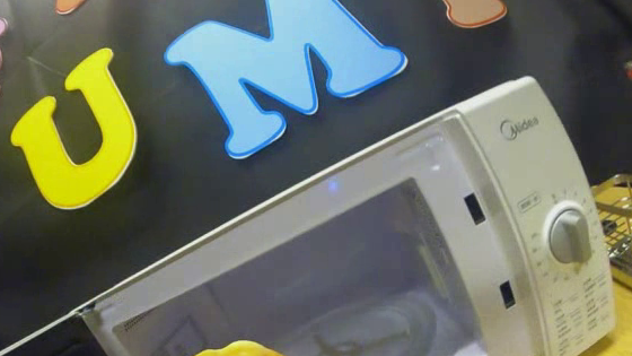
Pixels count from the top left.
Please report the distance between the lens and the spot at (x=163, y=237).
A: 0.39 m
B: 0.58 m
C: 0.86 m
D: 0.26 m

B

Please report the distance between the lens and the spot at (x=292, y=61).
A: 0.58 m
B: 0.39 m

A

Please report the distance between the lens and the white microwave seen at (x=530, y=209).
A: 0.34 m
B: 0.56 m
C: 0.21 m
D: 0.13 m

C

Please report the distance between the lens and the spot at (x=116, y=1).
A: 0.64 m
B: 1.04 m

A

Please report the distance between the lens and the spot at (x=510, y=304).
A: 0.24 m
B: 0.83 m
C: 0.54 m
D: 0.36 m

A

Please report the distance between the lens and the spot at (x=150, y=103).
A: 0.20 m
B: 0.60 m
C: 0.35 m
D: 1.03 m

B

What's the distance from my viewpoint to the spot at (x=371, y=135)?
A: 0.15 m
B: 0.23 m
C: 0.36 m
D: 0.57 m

D

